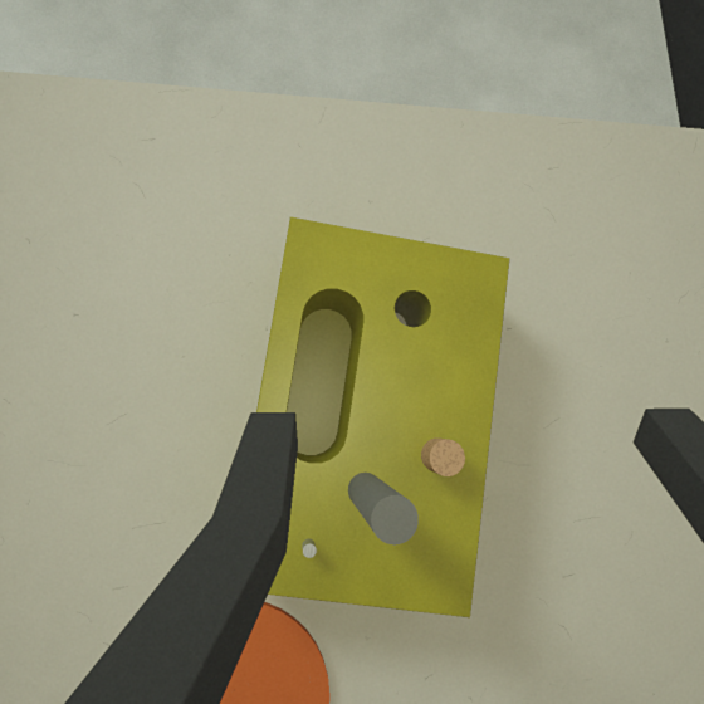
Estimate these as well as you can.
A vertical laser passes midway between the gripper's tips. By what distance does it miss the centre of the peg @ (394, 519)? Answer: 28 millimetres.
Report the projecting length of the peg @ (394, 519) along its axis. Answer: 59 millimetres.
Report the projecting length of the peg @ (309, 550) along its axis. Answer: 8 millimetres.
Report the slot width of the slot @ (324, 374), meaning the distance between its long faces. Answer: 26 millimetres.
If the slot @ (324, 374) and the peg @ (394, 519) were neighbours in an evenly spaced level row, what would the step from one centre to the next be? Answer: 49 millimetres.
